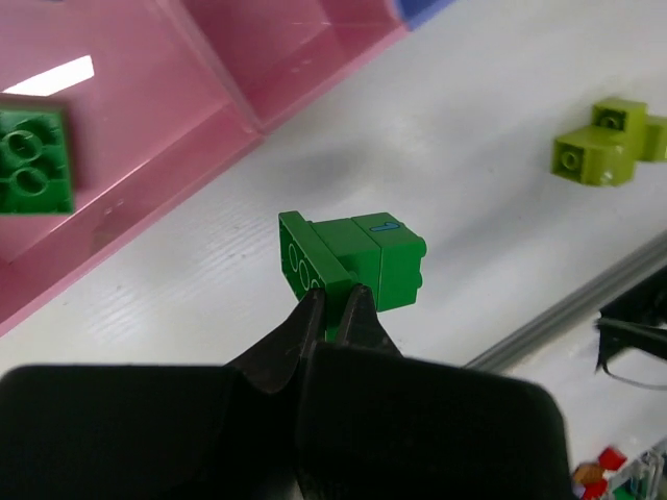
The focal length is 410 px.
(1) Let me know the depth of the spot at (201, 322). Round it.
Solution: The camera is 0.28 m from the spot at (201, 322).
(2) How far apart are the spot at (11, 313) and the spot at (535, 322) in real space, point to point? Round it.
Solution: Estimated: 0.44 m.
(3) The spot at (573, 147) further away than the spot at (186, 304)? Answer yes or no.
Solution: Yes.
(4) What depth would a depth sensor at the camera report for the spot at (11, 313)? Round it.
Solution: Somewhere near 0.16 m.
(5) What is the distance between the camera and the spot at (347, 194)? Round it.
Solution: 0.28 m or so.
